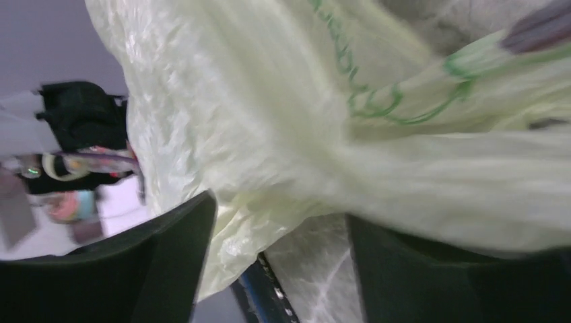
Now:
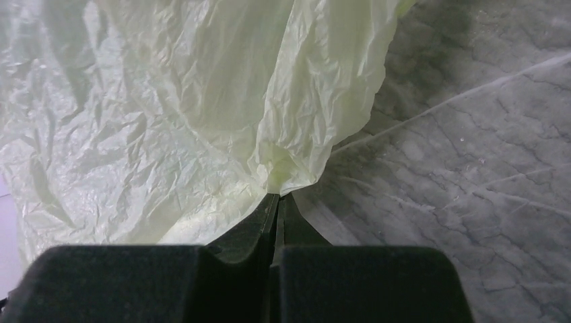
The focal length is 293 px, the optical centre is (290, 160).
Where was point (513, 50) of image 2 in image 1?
out of view
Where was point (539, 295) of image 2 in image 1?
out of view
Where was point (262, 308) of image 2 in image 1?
on the gripper
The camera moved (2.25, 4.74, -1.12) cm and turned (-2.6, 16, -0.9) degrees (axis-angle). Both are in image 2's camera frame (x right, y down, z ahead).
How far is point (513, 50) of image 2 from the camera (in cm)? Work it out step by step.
Match in image 1: out of view, so can't triangulate
Depth ≈ 9.7 cm
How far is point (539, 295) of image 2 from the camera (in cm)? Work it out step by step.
Match in image 1: out of view, so can't triangulate
Depth ≈ 10.7 cm
